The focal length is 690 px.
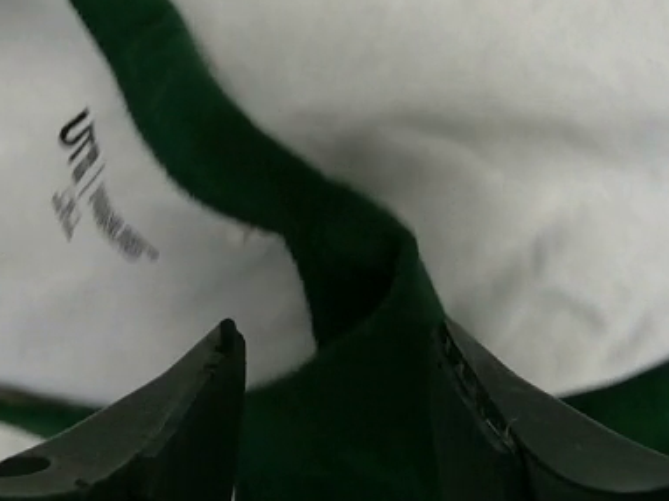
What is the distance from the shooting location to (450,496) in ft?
0.381

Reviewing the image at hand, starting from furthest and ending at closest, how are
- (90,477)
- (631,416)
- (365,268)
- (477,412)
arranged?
(631,416) → (365,268) → (477,412) → (90,477)

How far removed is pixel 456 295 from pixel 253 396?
54 mm

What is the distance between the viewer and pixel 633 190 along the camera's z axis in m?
0.161

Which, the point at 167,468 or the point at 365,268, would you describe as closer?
the point at 167,468

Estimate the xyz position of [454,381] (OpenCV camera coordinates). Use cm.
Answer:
(1.9, 2.1, 11.0)

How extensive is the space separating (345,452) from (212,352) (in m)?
0.054

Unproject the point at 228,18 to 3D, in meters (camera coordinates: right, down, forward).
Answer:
(-0.026, -0.057, 0.168)

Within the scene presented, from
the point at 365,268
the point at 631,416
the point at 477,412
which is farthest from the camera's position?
the point at 631,416

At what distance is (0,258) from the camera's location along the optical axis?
170 mm

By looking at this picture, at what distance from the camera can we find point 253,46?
6.58 inches

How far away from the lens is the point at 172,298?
164 mm

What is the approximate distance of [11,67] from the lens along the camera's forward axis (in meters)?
0.169

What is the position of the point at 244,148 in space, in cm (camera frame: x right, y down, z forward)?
(-2.0, -2.3, 15.6)

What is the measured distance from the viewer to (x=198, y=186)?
15.8cm

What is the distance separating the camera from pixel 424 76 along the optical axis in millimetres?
162

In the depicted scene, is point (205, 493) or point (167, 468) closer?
point (167, 468)

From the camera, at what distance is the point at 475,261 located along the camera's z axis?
0.549 ft

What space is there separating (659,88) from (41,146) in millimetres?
149

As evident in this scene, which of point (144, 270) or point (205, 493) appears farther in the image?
point (144, 270)

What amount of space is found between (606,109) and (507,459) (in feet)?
0.360

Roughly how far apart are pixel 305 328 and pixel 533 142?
0.070 m
